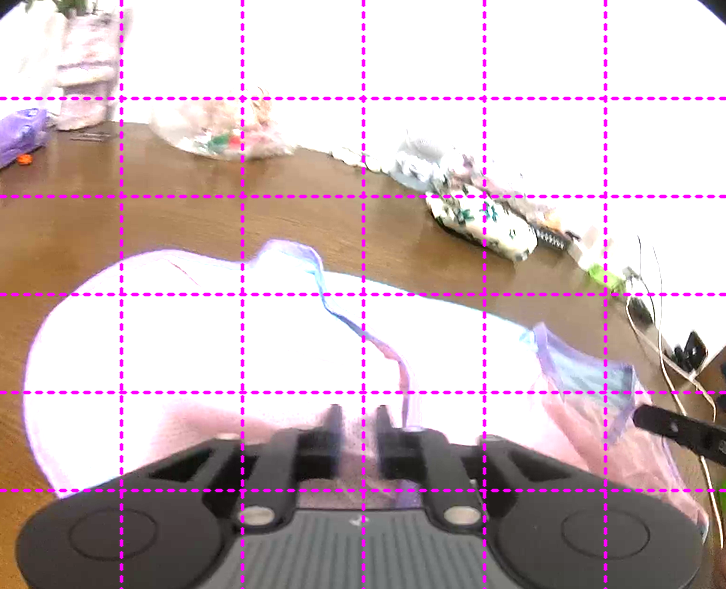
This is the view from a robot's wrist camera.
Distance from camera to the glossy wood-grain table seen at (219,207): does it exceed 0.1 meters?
yes
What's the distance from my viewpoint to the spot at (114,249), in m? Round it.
0.23 meters
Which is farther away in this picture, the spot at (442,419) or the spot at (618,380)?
the spot at (618,380)
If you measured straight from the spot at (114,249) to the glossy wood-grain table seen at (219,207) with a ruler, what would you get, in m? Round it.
0.12 meters
